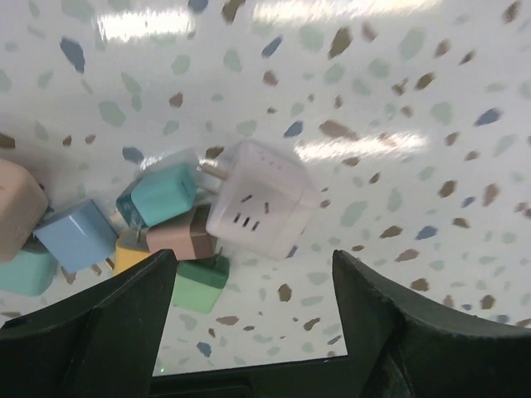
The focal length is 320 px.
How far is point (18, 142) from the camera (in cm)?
22.9
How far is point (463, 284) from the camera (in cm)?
30.6
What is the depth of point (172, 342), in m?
0.314
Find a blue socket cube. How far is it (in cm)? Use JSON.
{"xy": [78, 235], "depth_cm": 23.2}
